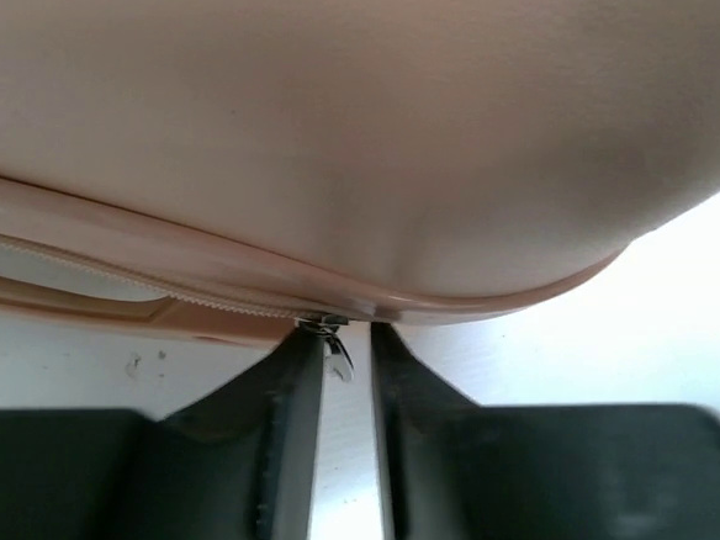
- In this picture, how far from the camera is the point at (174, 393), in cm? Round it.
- It's 22 centimeters away.
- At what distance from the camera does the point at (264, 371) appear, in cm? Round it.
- Around 10 centimeters.
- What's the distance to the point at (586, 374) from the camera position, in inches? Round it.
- The camera is 11 inches from the point at (586, 374).
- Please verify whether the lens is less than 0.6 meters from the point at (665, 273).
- yep
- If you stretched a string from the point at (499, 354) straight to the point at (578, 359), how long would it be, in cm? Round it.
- Close to 5 centimeters.
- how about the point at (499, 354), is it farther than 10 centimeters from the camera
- yep
